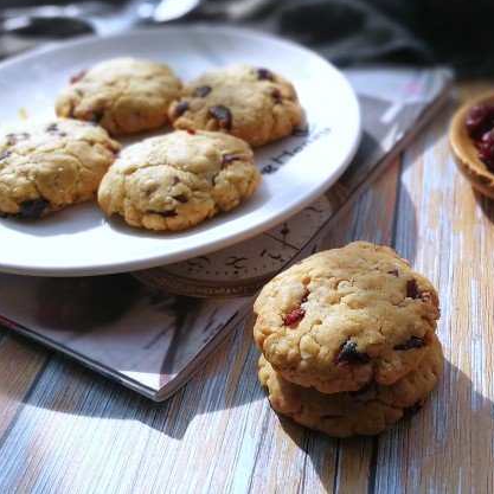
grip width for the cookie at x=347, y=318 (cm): 5.8
